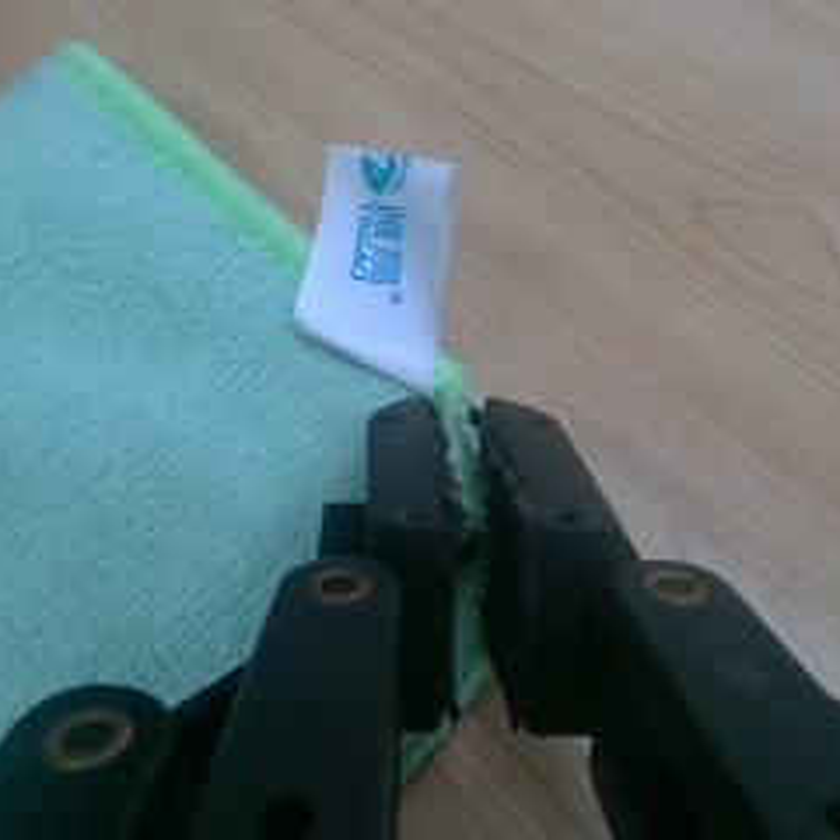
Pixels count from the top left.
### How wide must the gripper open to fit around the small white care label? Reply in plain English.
Best guess: 1.9 cm.

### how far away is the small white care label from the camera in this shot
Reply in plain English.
The depth is 11.0 cm.

